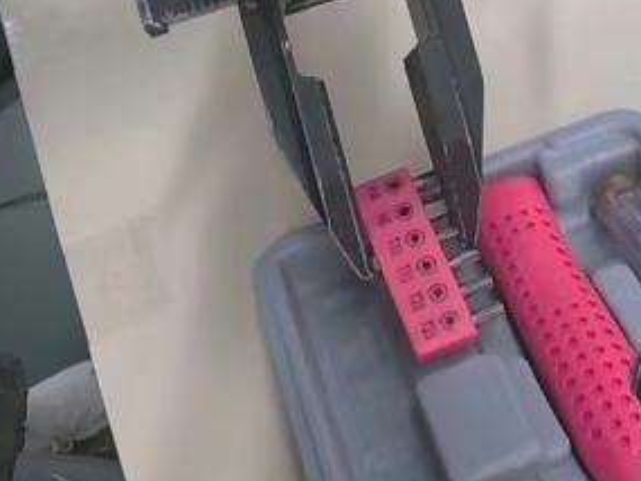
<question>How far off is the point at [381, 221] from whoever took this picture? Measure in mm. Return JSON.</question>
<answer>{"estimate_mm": 247}</answer>
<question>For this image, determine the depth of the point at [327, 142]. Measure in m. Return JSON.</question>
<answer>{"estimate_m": 0.230}</answer>
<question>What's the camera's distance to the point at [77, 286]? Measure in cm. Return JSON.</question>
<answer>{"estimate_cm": 29.5}</answer>
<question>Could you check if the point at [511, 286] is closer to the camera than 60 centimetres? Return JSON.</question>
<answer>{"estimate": true}</answer>
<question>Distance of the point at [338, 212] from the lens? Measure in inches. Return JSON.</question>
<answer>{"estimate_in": 9.1}</answer>
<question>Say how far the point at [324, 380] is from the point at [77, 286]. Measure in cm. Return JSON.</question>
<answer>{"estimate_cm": 10.5}</answer>
